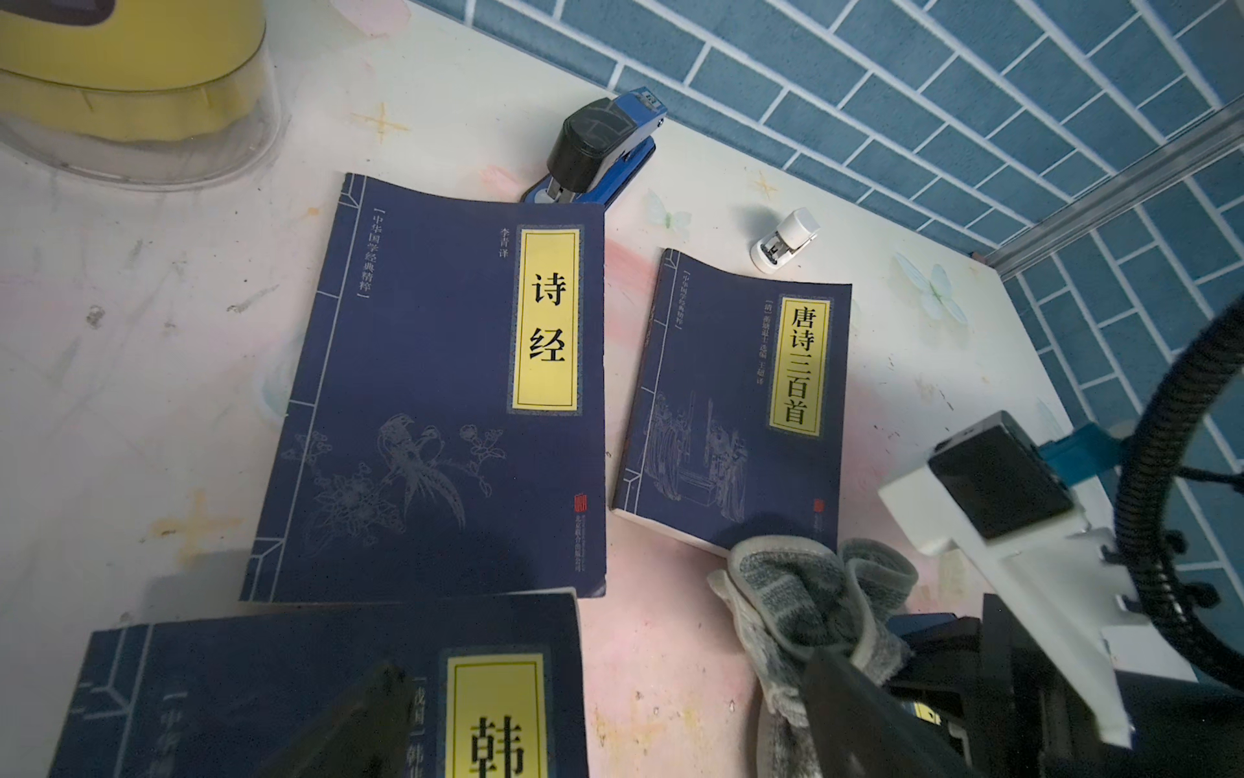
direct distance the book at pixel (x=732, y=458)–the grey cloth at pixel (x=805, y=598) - 7.8 centimeters
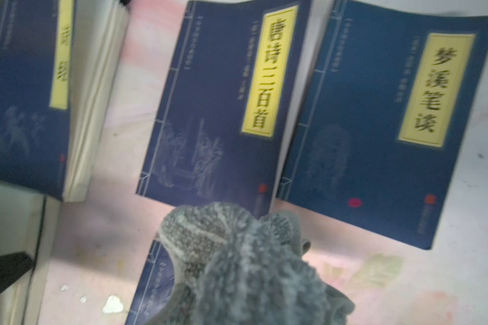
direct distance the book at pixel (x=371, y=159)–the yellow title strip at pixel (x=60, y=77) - 29.8 centimeters
